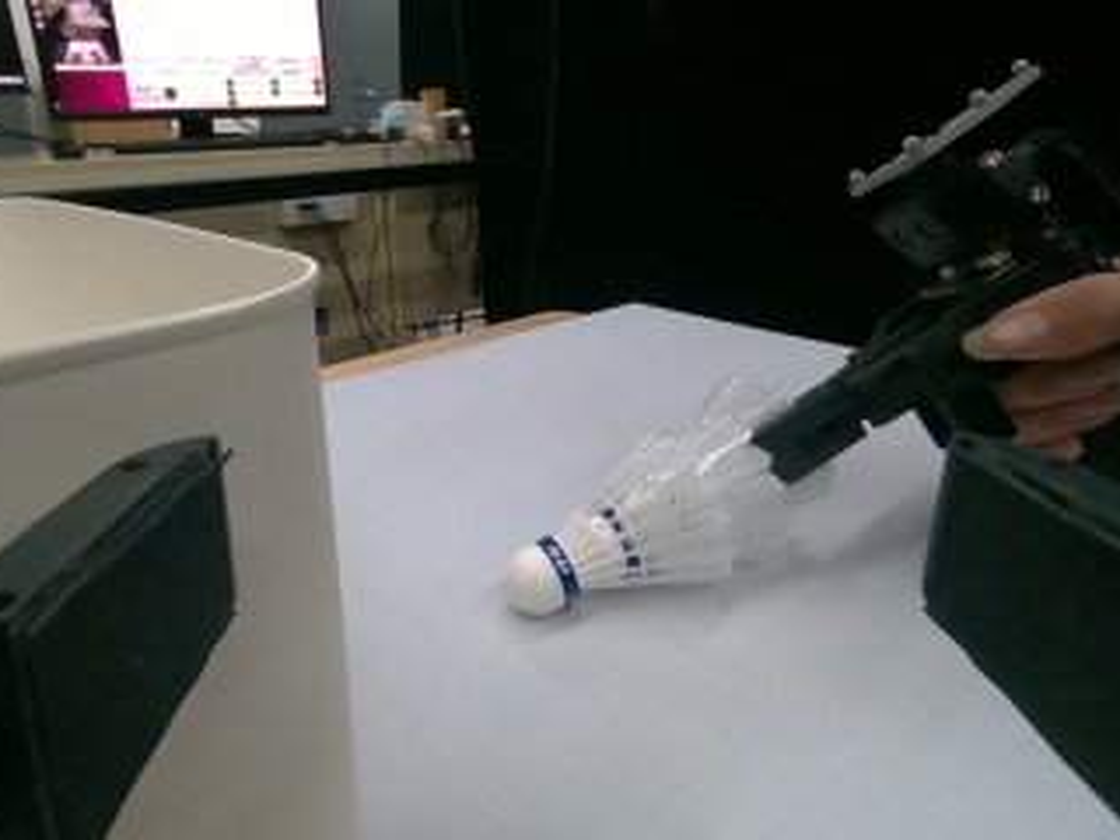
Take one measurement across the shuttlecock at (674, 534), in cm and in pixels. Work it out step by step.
Physical span ~ 5.4 cm
Opposite edges: (623, 462), (706, 579)
Span in pixels = sqrt((706 - 623)**2 + (579 - 462)**2) = 143 px
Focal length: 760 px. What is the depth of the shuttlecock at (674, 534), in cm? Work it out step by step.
Distance = focal length * physical span / span in pixels = 760 * 5.4 / 143 = 28.7 cm
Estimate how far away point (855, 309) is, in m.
1.12
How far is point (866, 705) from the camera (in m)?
0.23
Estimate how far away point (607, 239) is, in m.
1.50
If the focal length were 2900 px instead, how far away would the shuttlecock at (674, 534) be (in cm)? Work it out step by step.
Distance = focal length * physical span / span in pixels = 2900 * 5.4 / 143 = 109.5 cm
